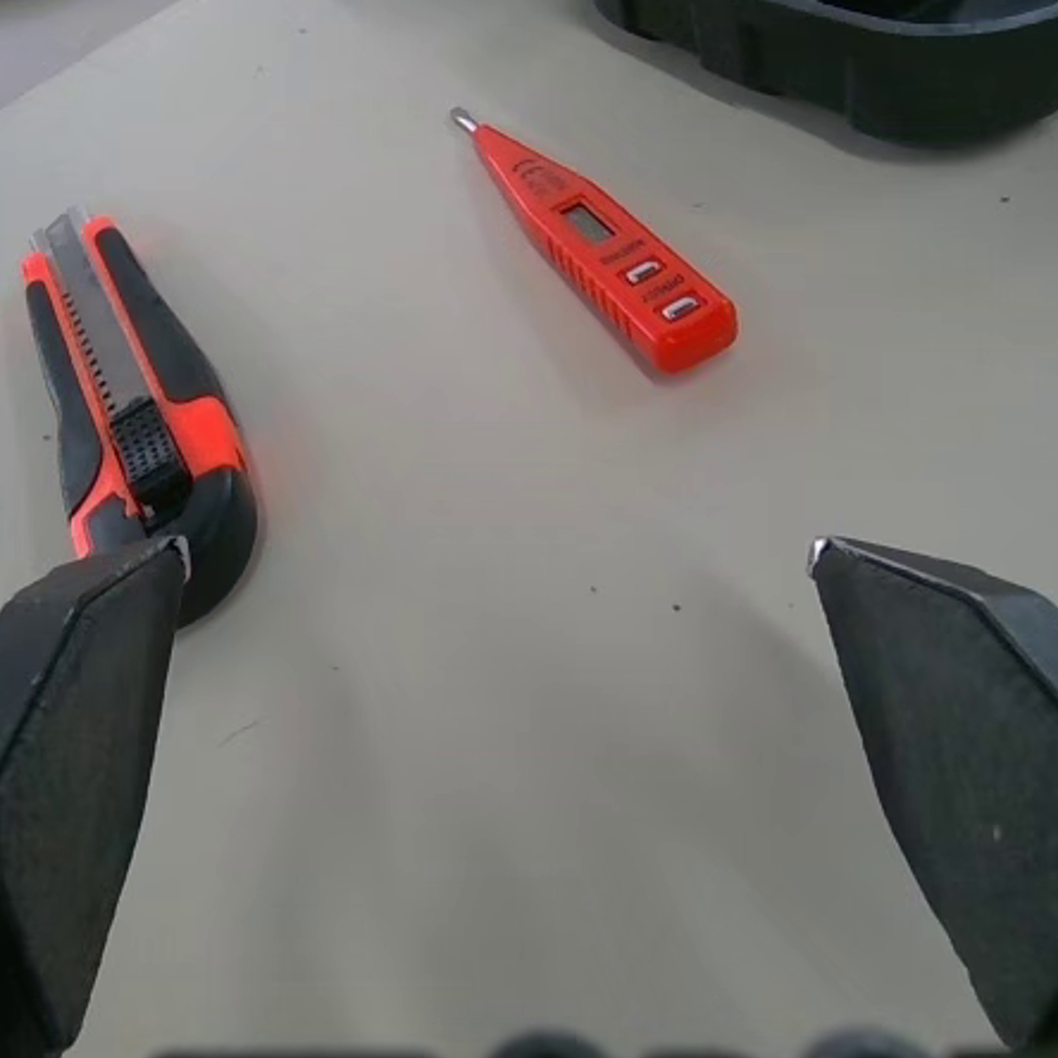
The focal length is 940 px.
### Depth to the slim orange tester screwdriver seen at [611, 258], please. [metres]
Roughly 0.17 metres from the viewpoint.

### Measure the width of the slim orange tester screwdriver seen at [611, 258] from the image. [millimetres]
Around 16 millimetres, I'd say.

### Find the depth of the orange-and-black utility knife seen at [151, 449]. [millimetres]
Depth: 167 millimetres.

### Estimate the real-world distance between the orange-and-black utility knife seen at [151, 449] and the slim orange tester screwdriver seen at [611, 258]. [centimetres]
It comes to 9 centimetres.

